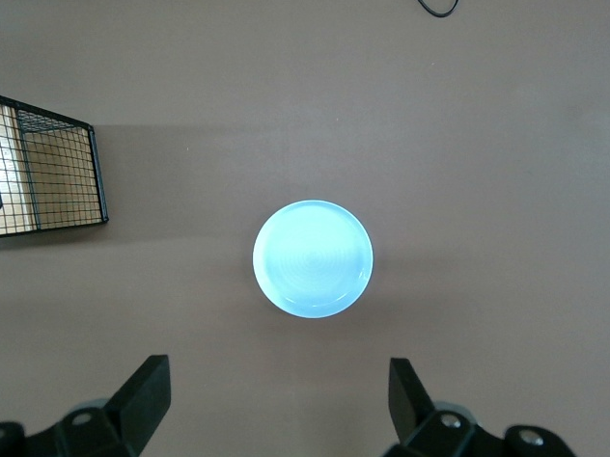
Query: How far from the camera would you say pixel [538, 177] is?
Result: 56.5 centimeters
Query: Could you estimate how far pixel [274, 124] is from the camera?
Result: 57.5 centimeters
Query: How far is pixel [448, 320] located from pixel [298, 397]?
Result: 27.7 centimeters
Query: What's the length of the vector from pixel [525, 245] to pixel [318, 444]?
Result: 47.0 centimeters
